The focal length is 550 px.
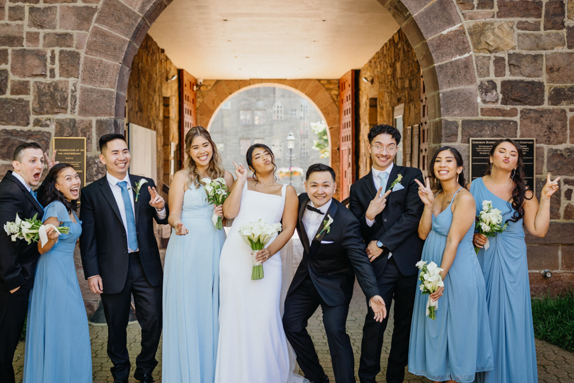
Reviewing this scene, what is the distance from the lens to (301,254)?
9.05 meters

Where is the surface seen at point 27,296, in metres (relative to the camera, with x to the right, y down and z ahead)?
(-1.69, 0.68, 3.49)

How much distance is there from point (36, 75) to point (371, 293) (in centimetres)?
414

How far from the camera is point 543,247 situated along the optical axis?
586 cm

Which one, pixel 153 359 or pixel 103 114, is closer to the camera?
pixel 153 359

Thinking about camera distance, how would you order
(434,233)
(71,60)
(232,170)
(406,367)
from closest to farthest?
(434,233), (406,367), (71,60), (232,170)

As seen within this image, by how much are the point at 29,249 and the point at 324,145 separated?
33600mm

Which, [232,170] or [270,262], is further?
[232,170]

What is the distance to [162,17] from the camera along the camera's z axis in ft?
29.4

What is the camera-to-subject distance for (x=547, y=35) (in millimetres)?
5786

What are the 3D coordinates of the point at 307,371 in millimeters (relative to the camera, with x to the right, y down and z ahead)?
(148, 1283, 3893)

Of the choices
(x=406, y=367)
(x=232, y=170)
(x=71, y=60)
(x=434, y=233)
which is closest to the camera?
(x=434, y=233)

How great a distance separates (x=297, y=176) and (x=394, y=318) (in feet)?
116

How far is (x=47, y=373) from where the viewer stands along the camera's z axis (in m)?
3.39

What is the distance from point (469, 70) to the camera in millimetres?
5700

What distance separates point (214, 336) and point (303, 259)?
796 millimetres

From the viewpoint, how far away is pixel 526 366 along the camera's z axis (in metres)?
3.64

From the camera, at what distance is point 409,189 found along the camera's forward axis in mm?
3763

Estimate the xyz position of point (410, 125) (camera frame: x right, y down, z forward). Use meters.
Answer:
(2.16, -1.15, 9.66)

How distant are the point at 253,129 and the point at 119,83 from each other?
124 feet

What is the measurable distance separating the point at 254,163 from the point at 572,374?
296cm

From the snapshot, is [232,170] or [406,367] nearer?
[406,367]

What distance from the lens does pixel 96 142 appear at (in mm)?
5517
